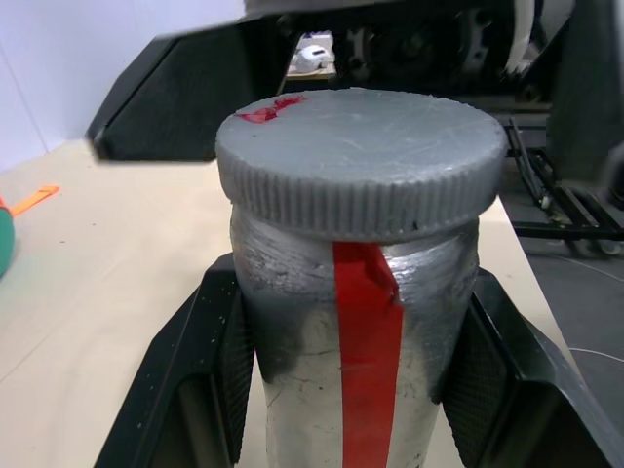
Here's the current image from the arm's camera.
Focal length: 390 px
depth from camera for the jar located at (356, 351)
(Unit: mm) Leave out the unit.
61
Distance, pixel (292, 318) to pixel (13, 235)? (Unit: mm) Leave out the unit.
359
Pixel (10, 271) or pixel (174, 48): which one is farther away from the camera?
pixel (10, 271)
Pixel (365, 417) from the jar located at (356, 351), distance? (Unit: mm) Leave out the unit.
16
